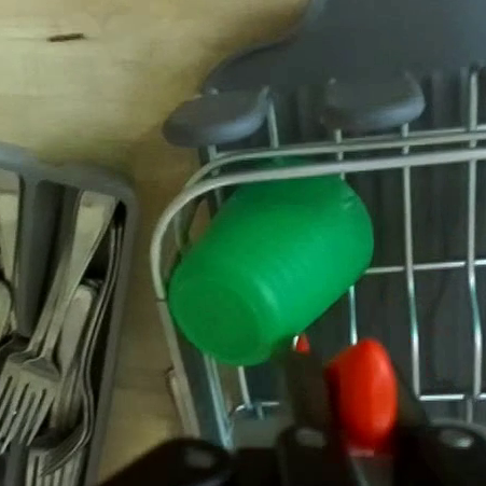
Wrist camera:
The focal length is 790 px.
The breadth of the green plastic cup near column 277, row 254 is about 0.066 m.
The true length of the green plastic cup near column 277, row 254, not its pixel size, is 0.104 m.
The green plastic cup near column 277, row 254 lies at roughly 0.337 m from the camera.
